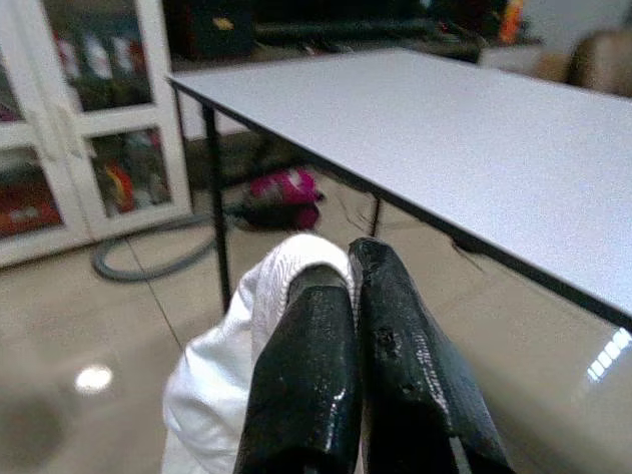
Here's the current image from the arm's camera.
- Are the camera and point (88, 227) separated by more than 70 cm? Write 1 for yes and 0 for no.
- 1
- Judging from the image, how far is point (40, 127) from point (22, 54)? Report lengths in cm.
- 17.9 cm.
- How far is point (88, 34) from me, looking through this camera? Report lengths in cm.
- 105.2 cm.
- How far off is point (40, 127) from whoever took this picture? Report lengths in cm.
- 107.4 cm.
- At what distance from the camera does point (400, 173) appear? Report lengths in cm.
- 46.9 cm.
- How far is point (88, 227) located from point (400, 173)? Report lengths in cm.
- 115.0 cm.
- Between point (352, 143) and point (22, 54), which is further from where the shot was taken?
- Point (22, 54).
